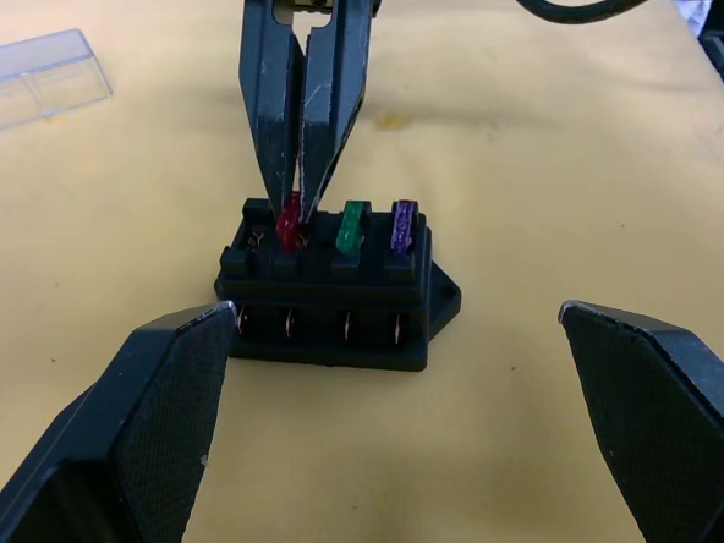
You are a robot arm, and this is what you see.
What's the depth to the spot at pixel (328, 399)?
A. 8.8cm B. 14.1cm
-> B
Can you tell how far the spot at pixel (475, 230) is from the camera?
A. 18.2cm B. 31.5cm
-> A
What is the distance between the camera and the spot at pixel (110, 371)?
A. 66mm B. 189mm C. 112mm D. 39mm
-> A
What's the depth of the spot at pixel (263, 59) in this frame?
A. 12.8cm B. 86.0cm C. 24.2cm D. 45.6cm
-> A
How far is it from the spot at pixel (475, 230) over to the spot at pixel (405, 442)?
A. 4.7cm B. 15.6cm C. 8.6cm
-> C
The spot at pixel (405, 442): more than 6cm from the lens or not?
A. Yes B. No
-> A
